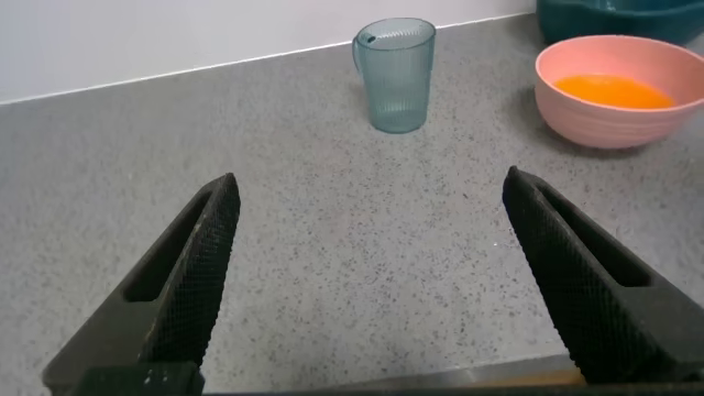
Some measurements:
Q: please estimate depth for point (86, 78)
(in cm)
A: ~63.7 centimetres
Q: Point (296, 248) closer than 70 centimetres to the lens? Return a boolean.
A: true
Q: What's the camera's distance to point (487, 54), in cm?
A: ~53.4 centimetres
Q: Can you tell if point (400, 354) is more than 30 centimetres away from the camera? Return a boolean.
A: false
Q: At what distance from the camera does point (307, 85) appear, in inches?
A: ~21.5 inches
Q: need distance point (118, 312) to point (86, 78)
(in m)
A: ~0.743 metres
